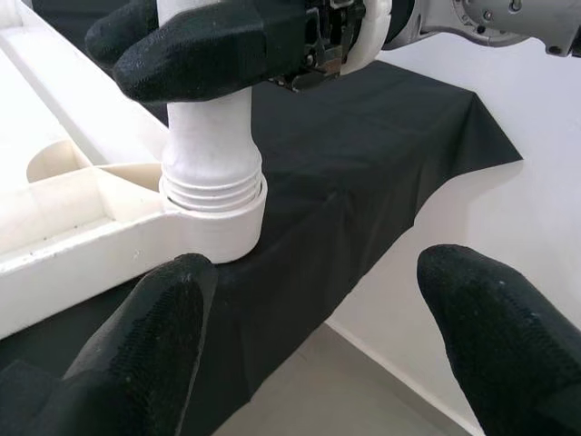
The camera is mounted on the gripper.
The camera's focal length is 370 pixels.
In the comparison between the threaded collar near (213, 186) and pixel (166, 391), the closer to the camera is pixel (166, 391).
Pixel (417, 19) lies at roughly 186 mm from the camera.
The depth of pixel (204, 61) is 109 mm.
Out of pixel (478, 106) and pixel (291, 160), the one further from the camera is pixel (478, 106).
